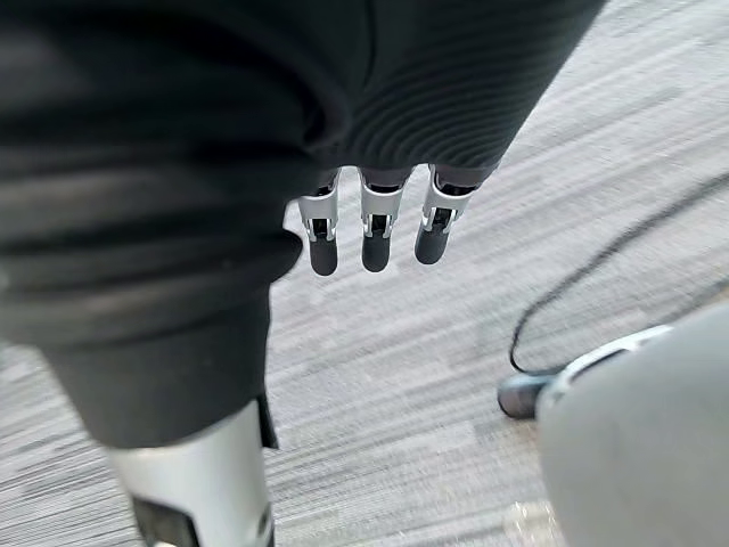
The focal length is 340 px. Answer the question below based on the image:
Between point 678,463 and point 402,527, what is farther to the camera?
point 402,527

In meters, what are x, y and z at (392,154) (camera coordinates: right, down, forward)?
(0.009, -0.030, 0.078)

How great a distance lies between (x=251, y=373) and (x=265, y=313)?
0.011m

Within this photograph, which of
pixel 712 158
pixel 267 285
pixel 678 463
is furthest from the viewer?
pixel 712 158

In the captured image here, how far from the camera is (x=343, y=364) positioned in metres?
0.601

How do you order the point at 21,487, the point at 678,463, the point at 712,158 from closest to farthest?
1. the point at 678,463
2. the point at 712,158
3. the point at 21,487

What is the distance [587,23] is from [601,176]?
59.0cm

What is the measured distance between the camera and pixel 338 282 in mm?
639

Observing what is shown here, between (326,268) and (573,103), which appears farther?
(573,103)

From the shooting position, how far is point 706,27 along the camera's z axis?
514 mm

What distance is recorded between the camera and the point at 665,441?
0.597ft

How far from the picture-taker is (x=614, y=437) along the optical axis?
0.209 m

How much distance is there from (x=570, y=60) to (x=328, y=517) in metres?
0.858

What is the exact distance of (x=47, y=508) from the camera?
782 mm

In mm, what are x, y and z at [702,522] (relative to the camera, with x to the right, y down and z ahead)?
(167, 113, 159)

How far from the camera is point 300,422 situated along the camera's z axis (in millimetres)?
606

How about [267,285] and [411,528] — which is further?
[411,528]

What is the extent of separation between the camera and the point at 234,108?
0.145 feet

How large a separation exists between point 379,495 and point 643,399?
0.442 metres

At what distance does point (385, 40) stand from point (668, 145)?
66.9 cm

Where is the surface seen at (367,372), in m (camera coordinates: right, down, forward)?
(0.023, 0.144, 0.583)

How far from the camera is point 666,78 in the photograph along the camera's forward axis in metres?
0.521

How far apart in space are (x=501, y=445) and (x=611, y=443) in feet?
1.038
